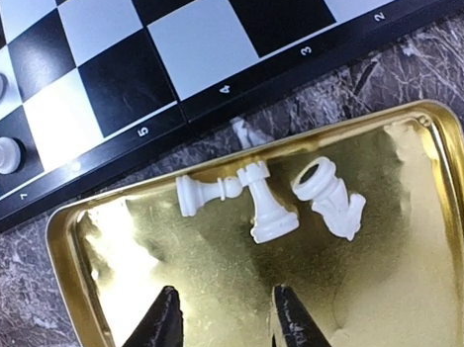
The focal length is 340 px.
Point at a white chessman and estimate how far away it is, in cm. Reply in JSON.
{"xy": [274, 222], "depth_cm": 11.4}
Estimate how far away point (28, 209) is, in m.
0.126
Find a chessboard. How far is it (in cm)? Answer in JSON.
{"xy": [150, 15], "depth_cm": 12.3}
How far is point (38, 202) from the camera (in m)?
0.126
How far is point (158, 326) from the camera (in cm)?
7.0
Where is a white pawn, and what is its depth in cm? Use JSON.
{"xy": [3, 155], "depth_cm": 12.1}
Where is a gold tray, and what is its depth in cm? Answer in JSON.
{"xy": [397, 296], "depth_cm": 11.8}
